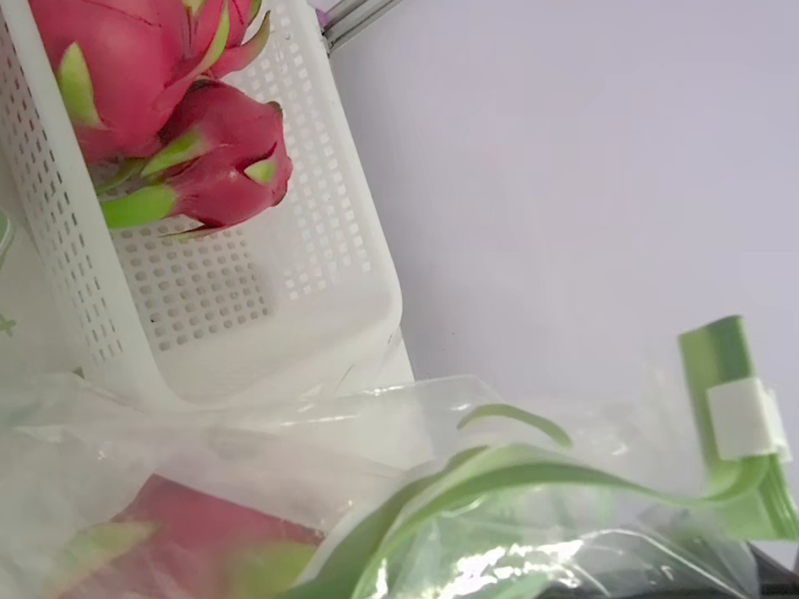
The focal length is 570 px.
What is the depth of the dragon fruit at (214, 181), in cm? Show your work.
Actual size ≈ 7.9 cm
Edge pixels: (164, 144), (256, 213)
Size in pixels = √((256 − 164)² + (213 − 144)²) = 115 px
Depth = focal length × actual size / size in pixels = 570 × 7.9 / 115 = 39.2 cm
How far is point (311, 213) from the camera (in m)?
0.48
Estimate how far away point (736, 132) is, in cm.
53.9
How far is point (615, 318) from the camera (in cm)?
61.2
